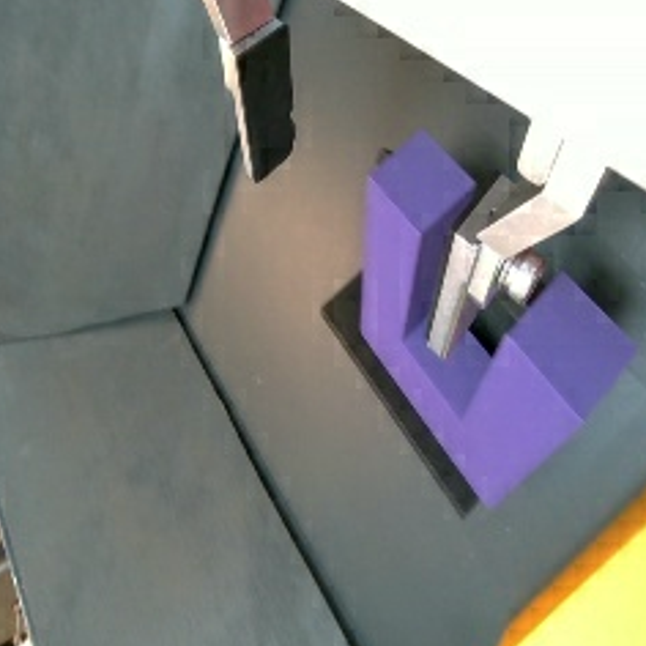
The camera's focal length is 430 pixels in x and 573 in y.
In this photo, of point (195, 488) and point (444, 97), the one closer to the camera is point (444, 97).
The depth of point (162, 518) is 36 cm.
The camera is separated from point (113, 64) by 32 cm.
From the lens, point (302, 269) is about 32 cm away.
